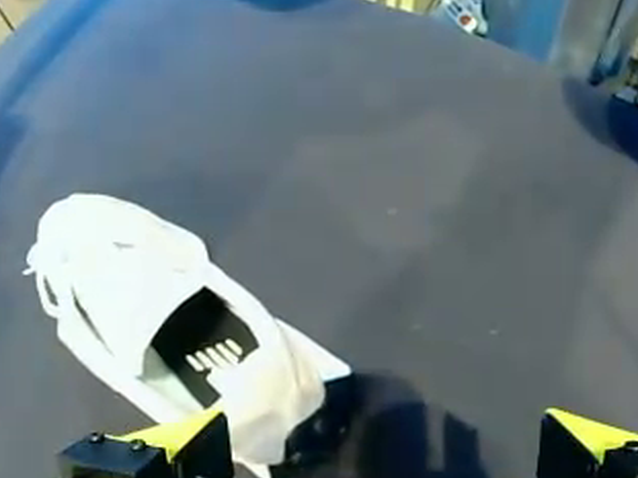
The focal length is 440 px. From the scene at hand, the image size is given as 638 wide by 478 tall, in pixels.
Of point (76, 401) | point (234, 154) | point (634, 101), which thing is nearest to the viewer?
point (76, 401)

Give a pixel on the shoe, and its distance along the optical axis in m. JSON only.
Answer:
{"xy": [161, 321], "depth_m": 0.212}

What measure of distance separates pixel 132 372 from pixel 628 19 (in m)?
0.836

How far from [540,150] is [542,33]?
1.452 feet

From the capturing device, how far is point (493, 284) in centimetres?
28.5

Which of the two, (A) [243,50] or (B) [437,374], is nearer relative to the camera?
(B) [437,374]

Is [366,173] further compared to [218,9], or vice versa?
[218,9]

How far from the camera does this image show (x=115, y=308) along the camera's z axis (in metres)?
0.226

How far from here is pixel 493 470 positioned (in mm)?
229

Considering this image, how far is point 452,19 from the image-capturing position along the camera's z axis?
101.8 centimetres

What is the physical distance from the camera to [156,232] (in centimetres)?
26.2

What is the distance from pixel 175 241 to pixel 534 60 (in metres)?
0.374

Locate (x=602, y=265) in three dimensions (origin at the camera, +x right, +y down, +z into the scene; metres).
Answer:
(0.209, 0.019, 0.274)

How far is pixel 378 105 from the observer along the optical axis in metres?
0.376

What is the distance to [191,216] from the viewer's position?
1.169 feet

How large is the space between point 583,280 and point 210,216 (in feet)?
0.972

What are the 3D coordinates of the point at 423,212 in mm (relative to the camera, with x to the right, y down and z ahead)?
(78, -20, 320)

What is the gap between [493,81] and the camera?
370mm
